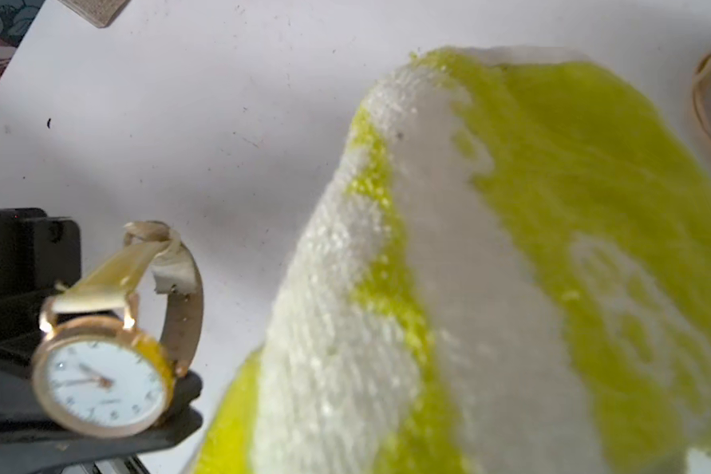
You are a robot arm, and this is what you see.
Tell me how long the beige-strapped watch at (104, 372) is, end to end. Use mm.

59 mm.

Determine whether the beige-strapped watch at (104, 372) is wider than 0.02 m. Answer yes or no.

Yes.

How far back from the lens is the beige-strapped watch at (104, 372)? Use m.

0.120 m.

